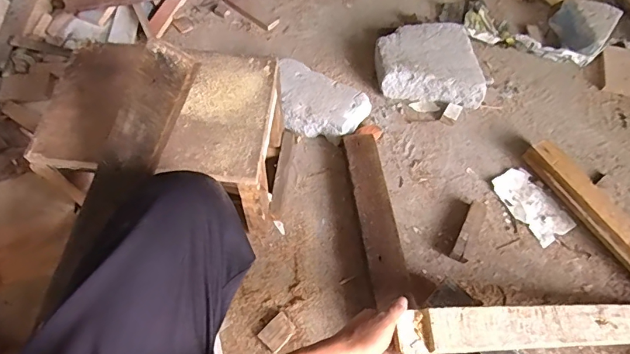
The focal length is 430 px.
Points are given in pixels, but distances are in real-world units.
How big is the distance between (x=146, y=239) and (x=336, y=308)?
387mm

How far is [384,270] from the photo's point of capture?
2.302ft

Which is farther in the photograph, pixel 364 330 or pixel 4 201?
pixel 4 201

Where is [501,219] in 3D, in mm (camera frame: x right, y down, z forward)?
(342, 79, 788)

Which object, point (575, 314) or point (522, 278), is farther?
point (522, 278)

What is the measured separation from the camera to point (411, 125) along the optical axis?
89.0 centimetres

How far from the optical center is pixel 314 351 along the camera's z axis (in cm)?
44.9

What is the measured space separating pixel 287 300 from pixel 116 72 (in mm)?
457

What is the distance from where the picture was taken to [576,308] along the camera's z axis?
627mm

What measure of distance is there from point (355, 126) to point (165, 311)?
1.761 ft

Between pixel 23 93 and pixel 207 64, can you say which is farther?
pixel 23 93

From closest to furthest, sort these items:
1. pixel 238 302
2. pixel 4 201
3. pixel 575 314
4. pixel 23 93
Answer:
pixel 575 314 < pixel 238 302 < pixel 4 201 < pixel 23 93

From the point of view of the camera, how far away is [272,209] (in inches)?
29.94

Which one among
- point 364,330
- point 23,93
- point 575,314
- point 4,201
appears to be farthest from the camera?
point 23,93

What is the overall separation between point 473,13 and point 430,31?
0.472 feet

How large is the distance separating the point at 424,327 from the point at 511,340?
0.12 metres

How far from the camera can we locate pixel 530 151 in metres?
0.83

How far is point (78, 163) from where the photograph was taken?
0.58 metres

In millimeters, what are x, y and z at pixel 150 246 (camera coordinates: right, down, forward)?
(-160, 68, 419)

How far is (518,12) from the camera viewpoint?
3.456 ft

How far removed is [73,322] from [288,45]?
2.481 feet

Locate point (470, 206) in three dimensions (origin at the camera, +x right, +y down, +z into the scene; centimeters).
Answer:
(28.4, 5.4, 78.4)

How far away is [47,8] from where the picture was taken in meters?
0.99
